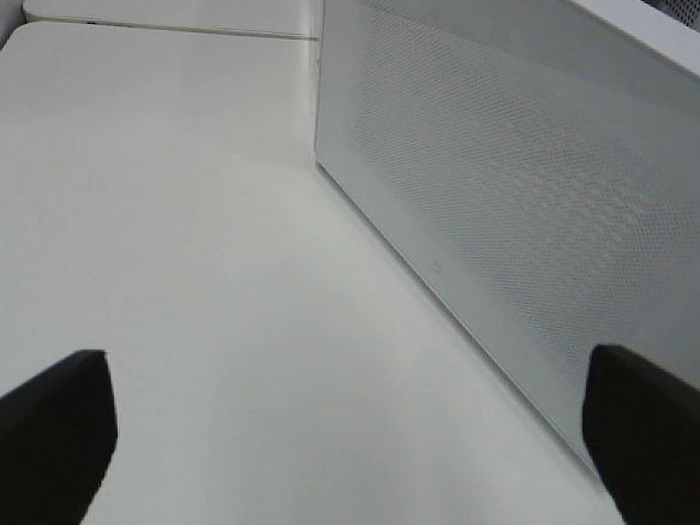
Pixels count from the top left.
the spot at pixel (237, 499) camera depth - 33.5 cm
camera-to-spot at pixel (648, 218) distance - 26.1 cm
the spot at pixel (455, 320) z distance from camera - 42.7 cm
true distance the spot at pixel (237, 499) to the spot at pixel (455, 320) - 18.8 cm
estimated 3D distance, the spot at pixel (638, 290) to the spot at pixel (648, 218) - 3.8 cm
closest to lens, the spot at pixel (638, 290) or the spot at pixel (223, 147) - the spot at pixel (638, 290)
point-to-point distance the spot at pixel (223, 147)–the spot at pixel (142, 445) - 27.2 cm
depth at the spot at pixel (120, 78) - 57.8 cm
